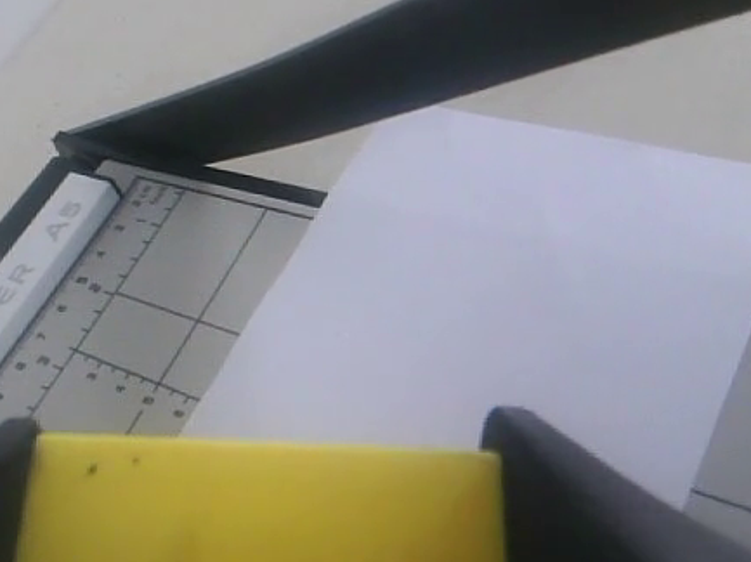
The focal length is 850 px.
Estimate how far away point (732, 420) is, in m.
0.169
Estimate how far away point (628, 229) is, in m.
0.203
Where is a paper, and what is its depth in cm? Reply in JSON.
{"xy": [569, 276], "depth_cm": 20.1}
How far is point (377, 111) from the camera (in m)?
0.196
